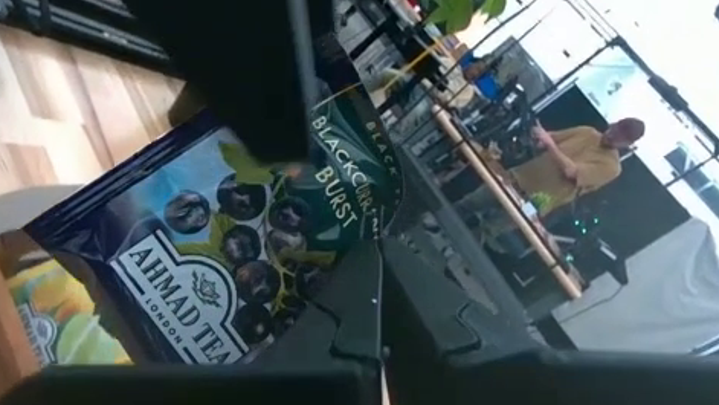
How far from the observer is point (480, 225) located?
2990 millimetres

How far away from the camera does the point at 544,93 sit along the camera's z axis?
3.804 meters

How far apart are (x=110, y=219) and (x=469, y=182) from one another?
116.14 inches

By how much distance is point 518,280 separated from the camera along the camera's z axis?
2.782m

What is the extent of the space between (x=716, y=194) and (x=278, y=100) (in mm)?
4599

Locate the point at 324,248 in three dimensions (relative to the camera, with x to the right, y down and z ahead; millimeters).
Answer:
(-8, 10, 107)

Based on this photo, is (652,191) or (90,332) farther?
(652,191)

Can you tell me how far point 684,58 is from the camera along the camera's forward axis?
364.3 centimetres

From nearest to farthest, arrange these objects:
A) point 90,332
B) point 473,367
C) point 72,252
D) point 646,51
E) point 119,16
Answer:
point 473,367 → point 72,252 → point 90,332 → point 119,16 → point 646,51

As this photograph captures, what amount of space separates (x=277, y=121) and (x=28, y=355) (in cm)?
19.6

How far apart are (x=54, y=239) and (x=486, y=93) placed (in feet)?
11.555

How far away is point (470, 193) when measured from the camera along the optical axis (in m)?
2.978

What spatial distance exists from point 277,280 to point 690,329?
195.60 inches

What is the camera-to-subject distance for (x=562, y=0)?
3828 mm

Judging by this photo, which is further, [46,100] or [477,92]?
[477,92]

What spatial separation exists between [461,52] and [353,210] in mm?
3852

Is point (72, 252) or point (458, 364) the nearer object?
point (458, 364)

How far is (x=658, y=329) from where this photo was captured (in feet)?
13.941

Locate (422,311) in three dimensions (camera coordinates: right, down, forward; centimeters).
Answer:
(0.9, 1.6, 7.4)

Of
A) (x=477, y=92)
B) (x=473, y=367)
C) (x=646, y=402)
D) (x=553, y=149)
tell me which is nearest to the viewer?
(x=646, y=402)

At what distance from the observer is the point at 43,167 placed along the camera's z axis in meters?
0.336

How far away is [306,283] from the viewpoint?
0.350 ft

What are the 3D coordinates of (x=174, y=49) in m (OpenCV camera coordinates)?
(-0.030, -0.025, 0.077)
